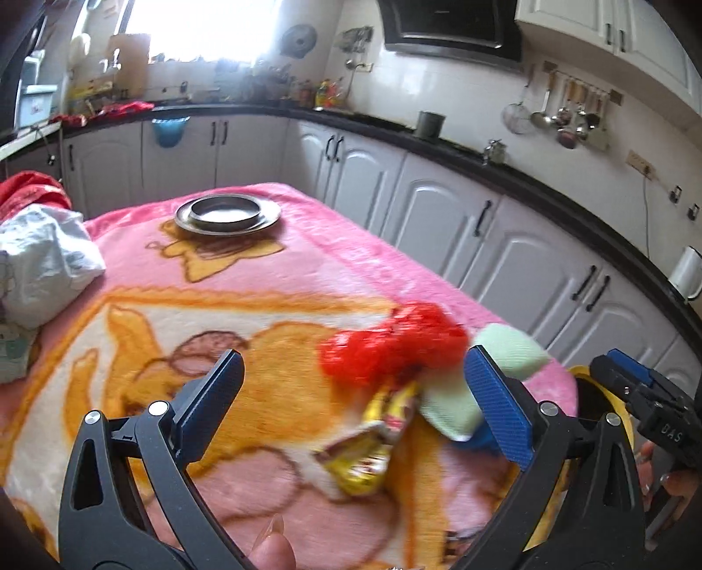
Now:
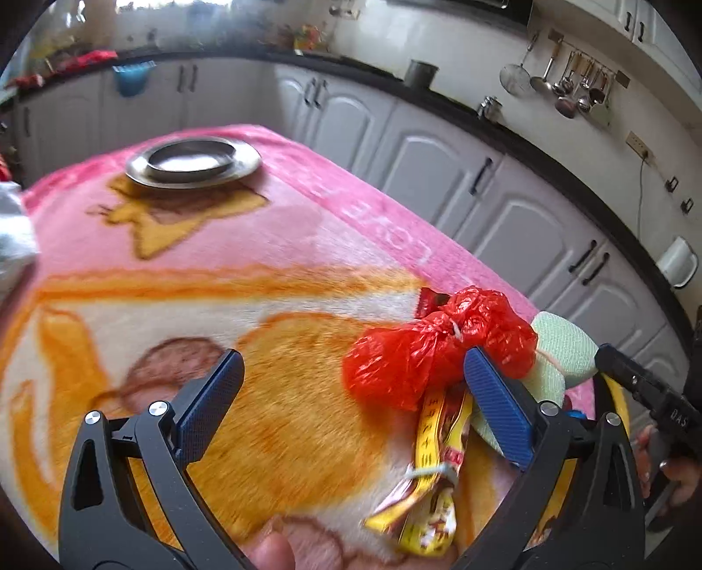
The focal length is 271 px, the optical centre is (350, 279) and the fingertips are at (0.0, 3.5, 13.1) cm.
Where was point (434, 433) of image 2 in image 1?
[378, 403]
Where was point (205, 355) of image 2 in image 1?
[231, 341]
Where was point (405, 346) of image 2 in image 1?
[361, 340]
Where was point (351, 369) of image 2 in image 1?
[323, 353]
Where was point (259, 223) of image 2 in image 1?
[276, 263]
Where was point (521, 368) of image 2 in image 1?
[449, 359]
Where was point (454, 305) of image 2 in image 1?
[399, 313]
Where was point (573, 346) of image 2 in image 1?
[514, 347]
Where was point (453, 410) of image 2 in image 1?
[396, 389]
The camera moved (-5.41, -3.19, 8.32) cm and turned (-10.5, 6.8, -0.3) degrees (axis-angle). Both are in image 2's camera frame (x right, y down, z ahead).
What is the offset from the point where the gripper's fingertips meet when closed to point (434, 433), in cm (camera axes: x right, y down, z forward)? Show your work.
Match in image 1: (378, 403)
Lens distortion: too large to triangulate
Depth: about 13.7 cm
Right of the camera: about 5.0 cm
Down from the camera: about 9.2 cm
Offset = (right, down, depth) - fingertips = (5.0, 9.2, 13.7) - (0.0, 3.5, 13.1) = (5.0, 5.7, 0.6) cm
Would the fingertips close on that exact spot? no
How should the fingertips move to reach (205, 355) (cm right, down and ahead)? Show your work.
Match in image 1: (231, 341)
Lens distortion: large, but it mostly cancels out here
Corrected for the turn = (231, 341) rotated by (10.5, -6.8, 0.3) degrees = (194, 292)
Disparity in y = 292 - 355 = -63 px
Pixels from centre = 292 - 279 = 13 px
Depth = (focal length * move down - pixels from centre * move ahead) / disparity = (271 * (-3.19) - 13 * 8.32) / (-63) = (-864.49 - 108.16) / (-63) = -972.65 / (-63) = 15.4 cm
Right of the camera: about -9.5 cm
Down from the camera: about 5.0 cm
Offset = (right, down, depth) - fingertips = (-9.5, 5.0, 15.4) - (0.0, 3.5, 13.1) = (-9.5, 1.5, 2.3) cm
Would the fingertips close on that exact spot? no
